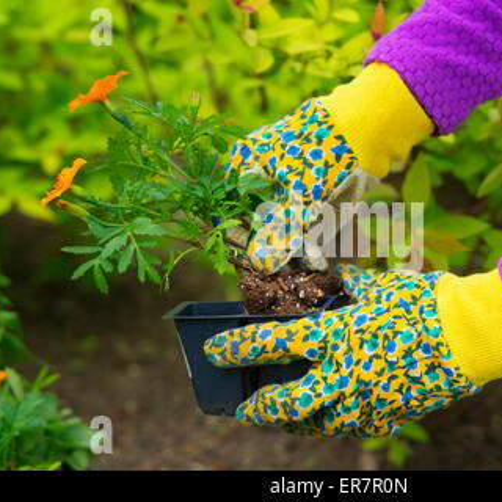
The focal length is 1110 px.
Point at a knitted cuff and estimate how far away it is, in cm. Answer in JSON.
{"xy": [378, 118], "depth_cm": 84.7}
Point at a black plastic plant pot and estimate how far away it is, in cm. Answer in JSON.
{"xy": [229, 380], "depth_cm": 83.2}
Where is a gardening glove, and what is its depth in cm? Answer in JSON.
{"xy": [383, 353], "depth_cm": 77.4}
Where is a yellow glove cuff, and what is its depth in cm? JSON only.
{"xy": [487, 328], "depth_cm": 77.4}
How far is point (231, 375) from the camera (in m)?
0.83
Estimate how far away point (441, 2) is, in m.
0.85
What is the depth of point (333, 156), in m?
0.84
